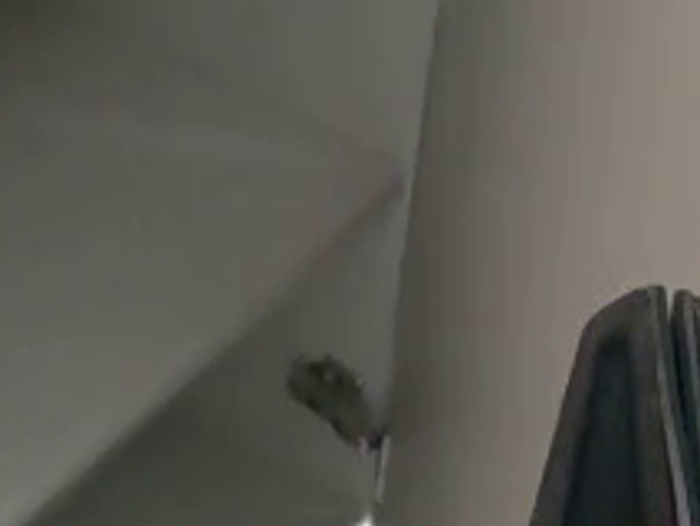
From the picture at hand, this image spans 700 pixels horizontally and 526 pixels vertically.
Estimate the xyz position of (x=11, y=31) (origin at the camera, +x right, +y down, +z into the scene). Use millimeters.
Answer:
(-152, -106, 562)

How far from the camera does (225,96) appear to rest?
56.2cm

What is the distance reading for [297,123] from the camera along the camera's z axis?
0.560 meters

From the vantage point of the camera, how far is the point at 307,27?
529 millimetres

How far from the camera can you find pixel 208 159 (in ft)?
1.722

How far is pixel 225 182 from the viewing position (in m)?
0.516

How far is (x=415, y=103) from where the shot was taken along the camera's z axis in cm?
52.2

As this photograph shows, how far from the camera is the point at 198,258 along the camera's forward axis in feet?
1.565

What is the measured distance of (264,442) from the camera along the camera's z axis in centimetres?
71.4

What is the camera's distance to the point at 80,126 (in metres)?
0.523
